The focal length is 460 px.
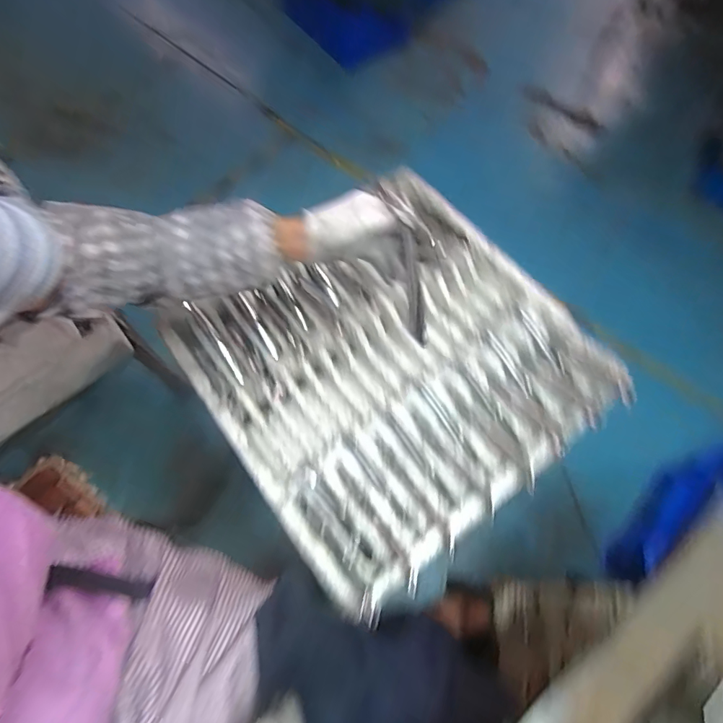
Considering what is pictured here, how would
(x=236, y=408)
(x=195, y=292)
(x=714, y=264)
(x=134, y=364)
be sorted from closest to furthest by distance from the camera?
(x=195, y=292) < (x=236, y=408) < (x=134, y=364) < (x=714, y=264)

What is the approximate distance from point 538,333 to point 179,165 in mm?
1956

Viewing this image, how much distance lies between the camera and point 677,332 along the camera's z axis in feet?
6.522

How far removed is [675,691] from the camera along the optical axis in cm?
35.0

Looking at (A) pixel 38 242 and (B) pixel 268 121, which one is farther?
(B) pixel 268 121

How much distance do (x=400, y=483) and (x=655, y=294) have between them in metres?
1.861

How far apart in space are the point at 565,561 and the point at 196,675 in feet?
3.268

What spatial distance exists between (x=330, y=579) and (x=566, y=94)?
7.801 ft

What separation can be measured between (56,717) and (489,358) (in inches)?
25.27

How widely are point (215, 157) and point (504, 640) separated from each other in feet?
6.940

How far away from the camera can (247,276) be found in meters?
0.476

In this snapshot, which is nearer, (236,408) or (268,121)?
(236,408)

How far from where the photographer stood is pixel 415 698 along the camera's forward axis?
495mm

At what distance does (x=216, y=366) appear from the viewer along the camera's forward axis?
753 millimetres

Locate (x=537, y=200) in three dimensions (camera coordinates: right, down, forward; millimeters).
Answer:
(787, -723, 2061)

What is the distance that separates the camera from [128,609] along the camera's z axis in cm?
42.4

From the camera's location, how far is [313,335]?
77.4 centimetres

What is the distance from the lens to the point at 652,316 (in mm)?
2026

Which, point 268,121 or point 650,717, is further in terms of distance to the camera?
point 268,121

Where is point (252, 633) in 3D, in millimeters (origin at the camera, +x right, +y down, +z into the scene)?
(-109, 270, 457)

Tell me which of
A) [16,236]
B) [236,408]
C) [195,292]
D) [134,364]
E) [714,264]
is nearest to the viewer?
[16,236]

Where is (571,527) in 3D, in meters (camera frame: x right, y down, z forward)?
(0.531, 0.420, 1.165)

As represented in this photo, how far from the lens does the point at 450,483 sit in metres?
0.681
